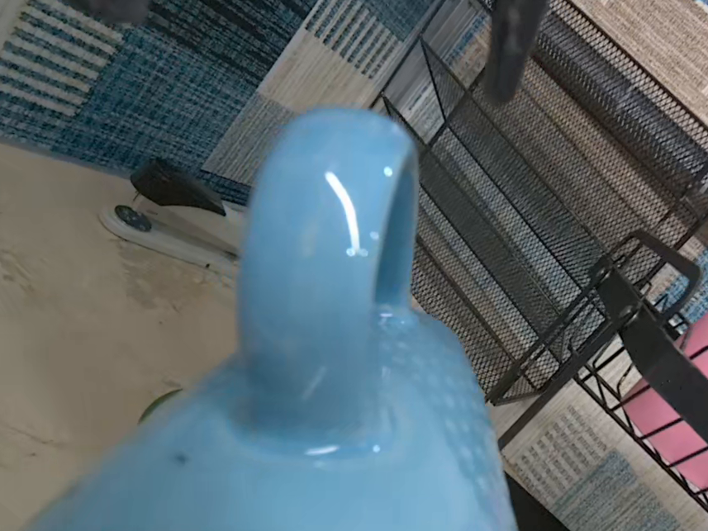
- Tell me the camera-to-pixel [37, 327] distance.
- Around 39.5cm
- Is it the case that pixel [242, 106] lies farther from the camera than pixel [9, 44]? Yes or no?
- Yes
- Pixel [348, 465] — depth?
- Around 8.1cm
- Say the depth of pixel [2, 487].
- Around 30.5cm
